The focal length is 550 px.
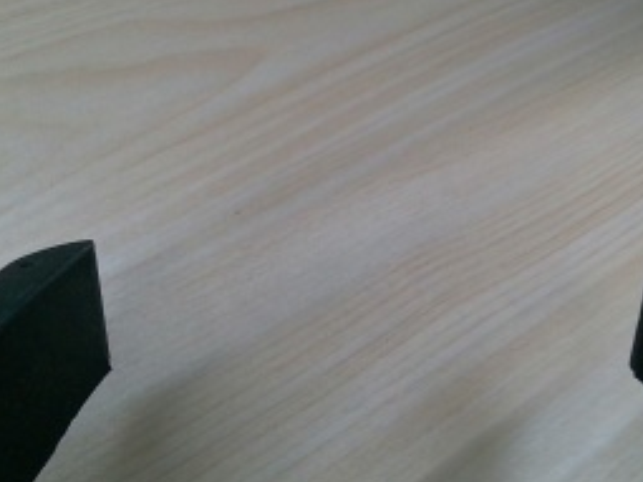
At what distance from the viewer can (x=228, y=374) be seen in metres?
0.151

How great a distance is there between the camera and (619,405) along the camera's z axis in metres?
0.162

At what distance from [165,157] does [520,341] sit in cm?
12.8

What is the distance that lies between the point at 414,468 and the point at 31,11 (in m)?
0.209

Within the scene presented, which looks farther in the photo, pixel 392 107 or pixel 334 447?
pixel 392 107

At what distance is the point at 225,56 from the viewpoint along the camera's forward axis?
20.8cm

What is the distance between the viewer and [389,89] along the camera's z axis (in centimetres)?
21.1

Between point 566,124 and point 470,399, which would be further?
point 566,124

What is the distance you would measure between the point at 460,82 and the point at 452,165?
0.043m

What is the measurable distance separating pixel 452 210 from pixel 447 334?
0.147ft

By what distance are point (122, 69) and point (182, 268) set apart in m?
0.084

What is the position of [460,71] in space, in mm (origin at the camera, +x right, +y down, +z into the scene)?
(56, -69, 222)

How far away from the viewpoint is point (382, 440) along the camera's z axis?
148 mm

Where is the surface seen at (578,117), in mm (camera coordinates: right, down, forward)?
(103, -50, 219)

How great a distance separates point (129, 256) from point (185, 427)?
0.054 meters

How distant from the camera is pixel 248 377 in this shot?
151 millimetres

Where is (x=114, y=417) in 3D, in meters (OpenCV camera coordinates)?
(-0.054, 0.046, 0.142)

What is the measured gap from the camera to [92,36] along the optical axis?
203 millimetres

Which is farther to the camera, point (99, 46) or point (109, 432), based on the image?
point (99, 46)

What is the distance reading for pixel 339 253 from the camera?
6.84 inches

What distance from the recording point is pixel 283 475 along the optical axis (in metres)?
0.141
